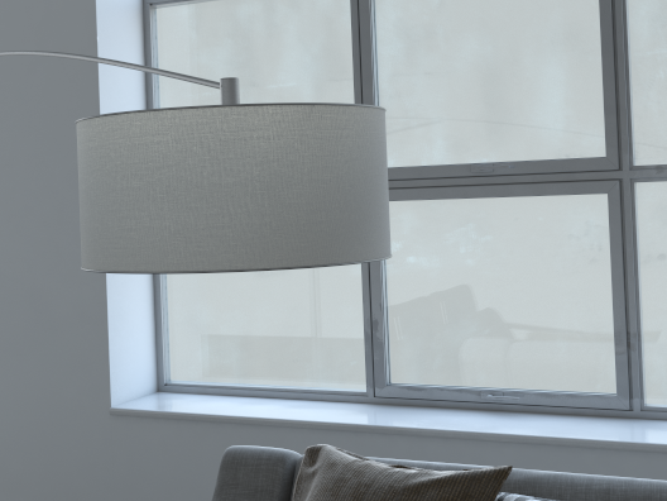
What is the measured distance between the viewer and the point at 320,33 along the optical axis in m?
16.8

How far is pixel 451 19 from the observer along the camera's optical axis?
60.3ft

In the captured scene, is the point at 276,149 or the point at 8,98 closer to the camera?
the point at 276,149

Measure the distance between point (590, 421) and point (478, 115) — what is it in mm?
14919

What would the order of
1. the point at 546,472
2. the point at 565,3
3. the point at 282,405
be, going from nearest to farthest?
1. the point at 546,472
2. the point at 282,405
3. the point at 565,3

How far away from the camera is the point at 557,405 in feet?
12.5

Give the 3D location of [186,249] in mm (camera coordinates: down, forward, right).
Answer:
(-1, 1354, -179)

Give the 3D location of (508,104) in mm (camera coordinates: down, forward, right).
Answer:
(-2376, 18383, 2824)

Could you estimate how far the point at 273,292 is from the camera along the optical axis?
16.5 m

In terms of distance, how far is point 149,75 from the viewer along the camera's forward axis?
4.37 meters

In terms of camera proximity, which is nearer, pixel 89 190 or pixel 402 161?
pixel 89 190

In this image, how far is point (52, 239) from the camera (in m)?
4.21

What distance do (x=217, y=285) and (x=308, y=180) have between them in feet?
47.6

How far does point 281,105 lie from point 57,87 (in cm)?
300

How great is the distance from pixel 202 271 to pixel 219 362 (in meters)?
14.3

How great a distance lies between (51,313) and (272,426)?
100cm

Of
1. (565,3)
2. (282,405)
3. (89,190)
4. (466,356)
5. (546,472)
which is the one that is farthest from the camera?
(565,3)

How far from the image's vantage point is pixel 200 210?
1.35m

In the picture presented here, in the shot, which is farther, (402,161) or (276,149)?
(402,161)

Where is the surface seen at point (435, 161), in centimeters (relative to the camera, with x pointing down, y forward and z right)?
(-139, 1753, 157)

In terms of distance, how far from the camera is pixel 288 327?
16341 mm

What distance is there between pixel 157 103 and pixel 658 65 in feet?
35.5

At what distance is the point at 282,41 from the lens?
16981 millimetres
